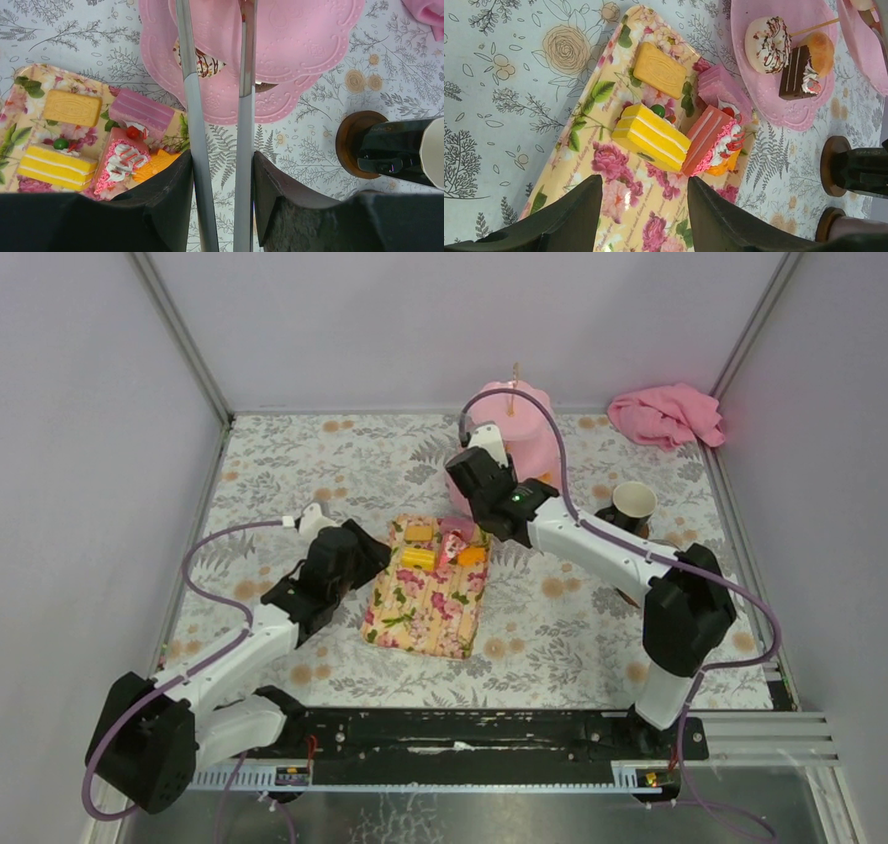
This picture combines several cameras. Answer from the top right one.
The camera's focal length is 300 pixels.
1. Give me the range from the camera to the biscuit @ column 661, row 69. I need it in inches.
11.0
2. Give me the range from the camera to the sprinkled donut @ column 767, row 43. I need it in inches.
13.7
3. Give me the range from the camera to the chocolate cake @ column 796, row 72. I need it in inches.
16.2
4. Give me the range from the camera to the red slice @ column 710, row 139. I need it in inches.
11.0
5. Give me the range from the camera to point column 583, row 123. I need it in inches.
9.4
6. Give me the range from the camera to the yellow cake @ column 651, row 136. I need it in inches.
9.7
